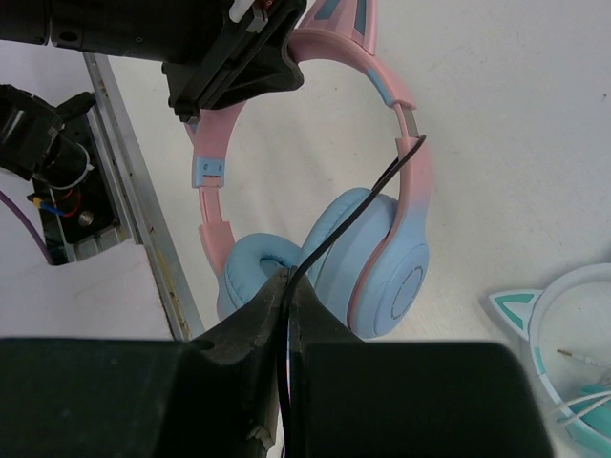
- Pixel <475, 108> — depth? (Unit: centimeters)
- Roughly 44.5 centimeters.
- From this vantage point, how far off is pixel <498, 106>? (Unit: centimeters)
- Around 44.2 centimeters.
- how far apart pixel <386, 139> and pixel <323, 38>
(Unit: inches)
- Close to 10.0 inches.
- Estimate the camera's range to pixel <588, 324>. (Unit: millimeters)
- Its depth is about 369 millimeters.
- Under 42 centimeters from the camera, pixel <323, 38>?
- yes
